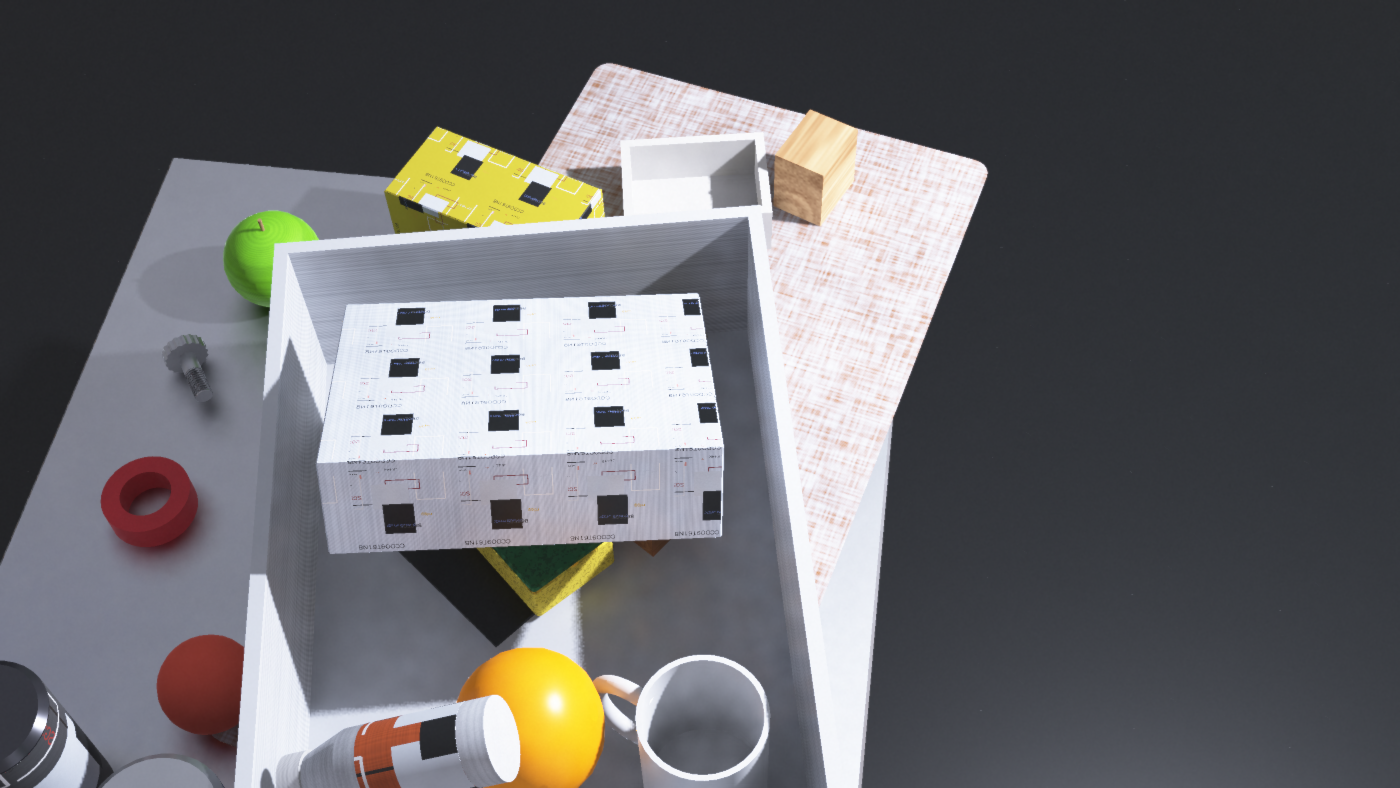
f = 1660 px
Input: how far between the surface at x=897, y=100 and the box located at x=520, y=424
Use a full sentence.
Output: The vector from the surface at x=897, y=100 to the box located at x=520, y=424 has a length of 144.7 cm.
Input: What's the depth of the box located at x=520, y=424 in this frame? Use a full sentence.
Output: The estimated depth of the box located at x=520, y=424 from the camera is 87.5 cm.
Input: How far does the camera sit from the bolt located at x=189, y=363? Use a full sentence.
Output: The range from the camera to the bolt located at x=189, y=363 is 109.1 cm.
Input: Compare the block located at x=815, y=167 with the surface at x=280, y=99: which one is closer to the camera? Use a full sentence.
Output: In this photo, of the block located at x=815, y=167 and the surface at x=280, y=99, the one closer to the camera is the block located at x=815, y=167.
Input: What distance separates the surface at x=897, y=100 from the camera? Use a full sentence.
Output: The estimated depth of the surface at x=897, y=100 from the camera is 221.6 cm.
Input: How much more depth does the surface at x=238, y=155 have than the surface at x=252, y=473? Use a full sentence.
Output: Taking the surface at x=252, y=473 as the reference, the surface at x=238, y=155 is farther away by 111.6 cm.
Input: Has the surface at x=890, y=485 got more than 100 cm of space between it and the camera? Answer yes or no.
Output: Yes.
